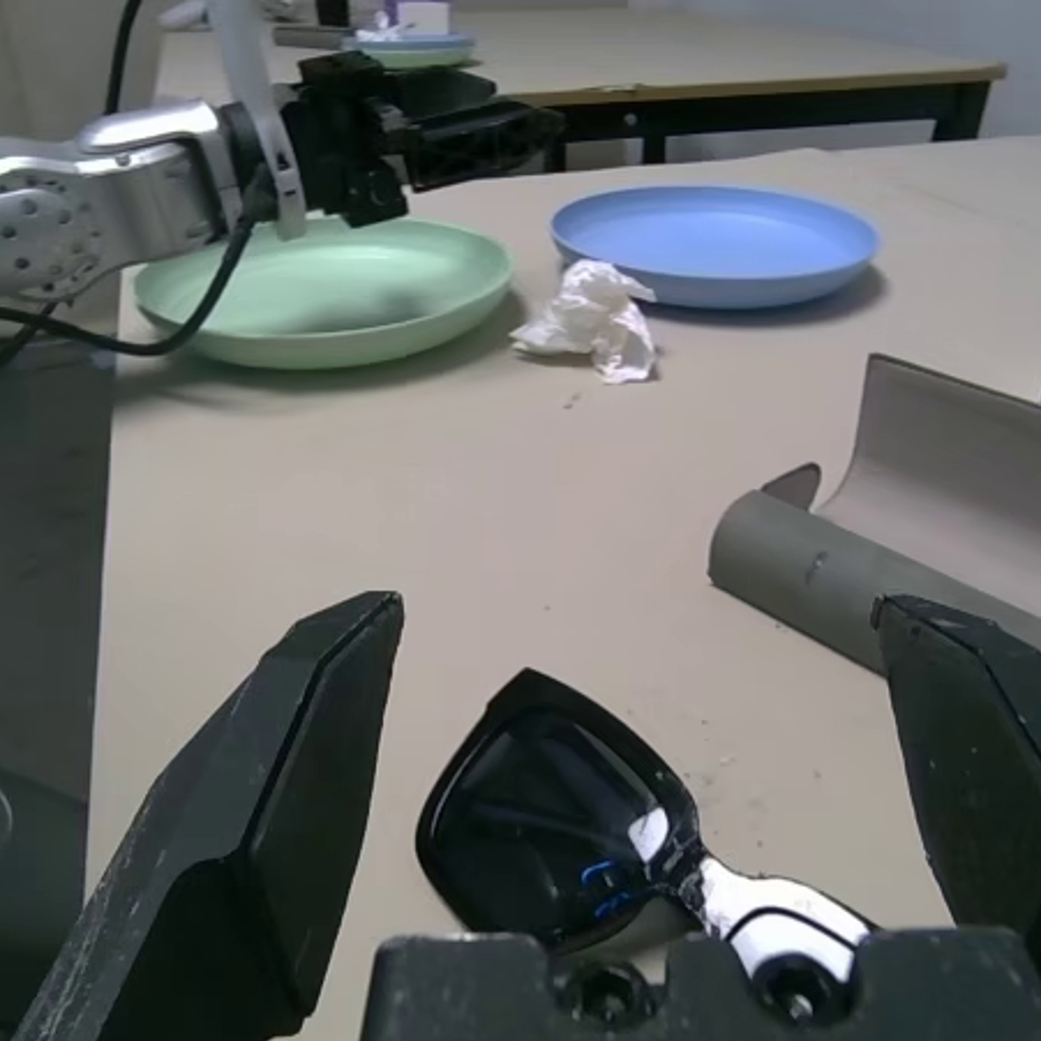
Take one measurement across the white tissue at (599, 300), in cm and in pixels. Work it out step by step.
True size ≈ 4.0 cm
Endpoints: (582, 351), (612, 266)
Apparent size = √((612 - 582)² + (351 - 266)²) = 90 px
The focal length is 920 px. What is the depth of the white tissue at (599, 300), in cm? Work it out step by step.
Depth = focal length × true size / apparent size = 920 × 4.0 / 90 = 40.9 cm
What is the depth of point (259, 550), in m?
0.29
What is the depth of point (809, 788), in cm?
21.7
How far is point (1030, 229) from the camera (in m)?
0.63
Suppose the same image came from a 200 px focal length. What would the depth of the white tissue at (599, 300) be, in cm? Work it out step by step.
Depth = focal length × true size / apparent size = 200 × 4.0 / 90 = 8.9 cm
